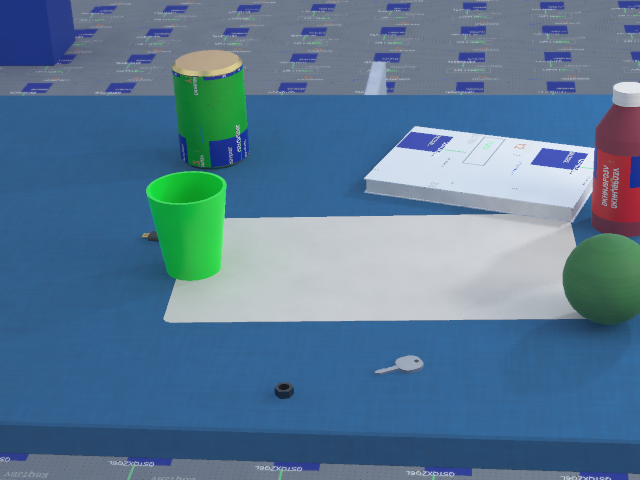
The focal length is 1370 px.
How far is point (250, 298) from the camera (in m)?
1.191
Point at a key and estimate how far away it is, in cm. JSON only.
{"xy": [403, 365], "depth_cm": 107.6}
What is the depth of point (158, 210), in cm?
119.3
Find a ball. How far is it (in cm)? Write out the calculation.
Position in the image: (604, 279)
Endpoints: (601, 234), (601, 323)
Span in the image = 323 - 234 = 89 px
True span: about 7.2 cm
Distance = focal length * true span / span in the image = 1370 * 7.2 / 89 = 110.8 cm
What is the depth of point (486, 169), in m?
1.375
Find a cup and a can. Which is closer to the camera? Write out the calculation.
Cup: at (189, 223), depth: about 119.0 cm
Can: at (211, 109), depth: about 141.1 cm
Depths: 119.0 < 141.1
Closer to the camera: cup
